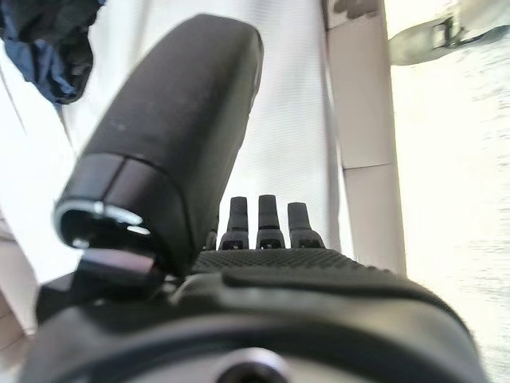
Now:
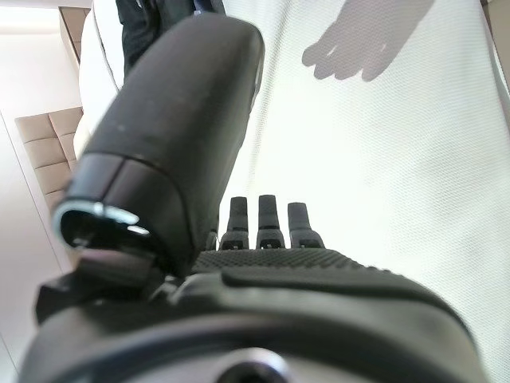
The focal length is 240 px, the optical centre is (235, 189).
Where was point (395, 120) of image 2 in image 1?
[250, 123]
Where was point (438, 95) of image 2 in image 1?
[281, 108]
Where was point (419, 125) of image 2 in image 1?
[266, 130]
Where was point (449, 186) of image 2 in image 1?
[281, 179]
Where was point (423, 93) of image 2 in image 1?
[271, 105]
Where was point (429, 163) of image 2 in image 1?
[270, 160]
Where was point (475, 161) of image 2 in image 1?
[301, 163]
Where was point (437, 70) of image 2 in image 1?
[283, 88]
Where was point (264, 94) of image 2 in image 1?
hidden
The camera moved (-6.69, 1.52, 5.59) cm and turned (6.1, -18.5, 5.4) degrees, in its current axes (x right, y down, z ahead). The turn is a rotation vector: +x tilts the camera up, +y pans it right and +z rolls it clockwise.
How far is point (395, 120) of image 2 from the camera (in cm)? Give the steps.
Match in image 1: (250, 123)
Lens distortion: small
With the camera's turn undone = (250, 123) rotated by (-6.1, 18.5, -5.4) degrees = (325, 141)
Disparity in x = 325 − 395 = -70 px
Pixels from centre = 325 − 235 = 90 px
Depth = (focal length × move right − pixels from centre × move ahead) / disparity = (240 × (-6.69) − 90 × 5.59) / (-70) = (-1605.6 − 503.1) / (-70) = -2108.7 / (-70) = 30.1 cm
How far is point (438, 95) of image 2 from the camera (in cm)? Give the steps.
Match in image 1: (281, 108)
Lens distortion: small
With the camera's turn undone = (281, 108) rotated by (-6.1, 18.5, -5.4) degrees = (359, 120)
Disparity in x = 359 − 438 = -79 px
Pixels from centre = 359 − 235 = 124 px
Depth = (focal length × move right − pixels from centre × move ahead) / disparity = (240 × (-6.69) − 124 × 5.59) / (-79) = (-1605.6 − 693.16) / (-79) = -2298.76 / (-79) = 29.1 cm
